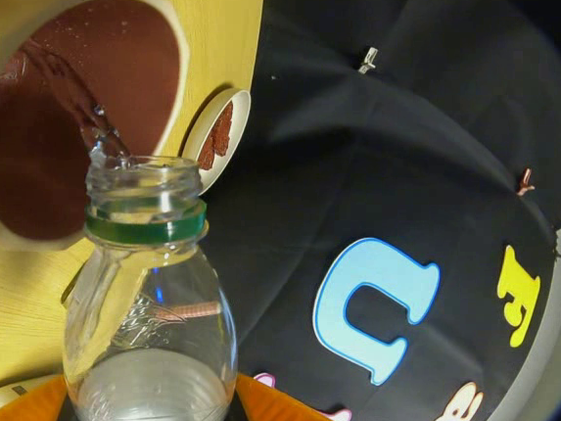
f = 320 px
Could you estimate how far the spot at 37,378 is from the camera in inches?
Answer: 10.8 inches.
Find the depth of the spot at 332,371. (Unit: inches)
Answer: 23.2 inches.
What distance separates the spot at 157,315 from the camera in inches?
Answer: 3.0 inches.
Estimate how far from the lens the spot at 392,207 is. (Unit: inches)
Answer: 30.5 inches.
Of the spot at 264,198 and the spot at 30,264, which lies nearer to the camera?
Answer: The spot at 30,264.
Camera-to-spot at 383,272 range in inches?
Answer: 27.3 inches.
